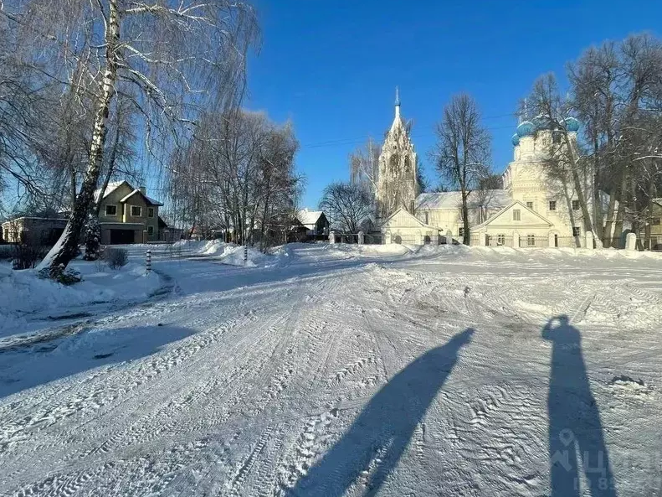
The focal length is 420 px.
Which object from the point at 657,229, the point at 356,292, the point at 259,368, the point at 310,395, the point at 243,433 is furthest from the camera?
the point at 657,229

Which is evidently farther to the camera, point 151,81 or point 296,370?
point 151,81

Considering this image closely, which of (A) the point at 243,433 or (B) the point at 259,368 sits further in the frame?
(B) the point at 259,368

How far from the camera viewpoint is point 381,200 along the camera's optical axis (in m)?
54.8

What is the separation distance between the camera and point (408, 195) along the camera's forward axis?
52.6 m

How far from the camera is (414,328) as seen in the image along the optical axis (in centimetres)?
710

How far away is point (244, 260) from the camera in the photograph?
21.9 m

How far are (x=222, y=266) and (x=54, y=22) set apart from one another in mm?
12462

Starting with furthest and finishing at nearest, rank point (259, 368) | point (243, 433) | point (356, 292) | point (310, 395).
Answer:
point (356, 292) > point (259, 368) > point (310, 395) > point (243, 433)

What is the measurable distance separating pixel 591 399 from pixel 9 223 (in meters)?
18.6

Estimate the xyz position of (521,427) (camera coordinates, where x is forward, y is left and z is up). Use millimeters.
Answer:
(3572, -1630, -1516)

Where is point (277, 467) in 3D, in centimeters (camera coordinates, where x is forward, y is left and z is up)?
(308, 37, -154)

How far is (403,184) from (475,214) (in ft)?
31.8

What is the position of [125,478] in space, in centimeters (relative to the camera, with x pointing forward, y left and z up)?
(300, 140, -156)

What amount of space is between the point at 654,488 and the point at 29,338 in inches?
312

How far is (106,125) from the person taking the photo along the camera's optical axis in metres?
10.9

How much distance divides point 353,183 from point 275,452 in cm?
5726

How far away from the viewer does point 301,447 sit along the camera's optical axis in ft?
10.9

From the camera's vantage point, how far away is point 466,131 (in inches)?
1505

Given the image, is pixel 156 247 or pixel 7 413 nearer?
pixel 7 413

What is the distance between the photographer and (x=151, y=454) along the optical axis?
3.33 m

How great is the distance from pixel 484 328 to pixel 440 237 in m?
39.1

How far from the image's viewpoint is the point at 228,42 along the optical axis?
1079 cm
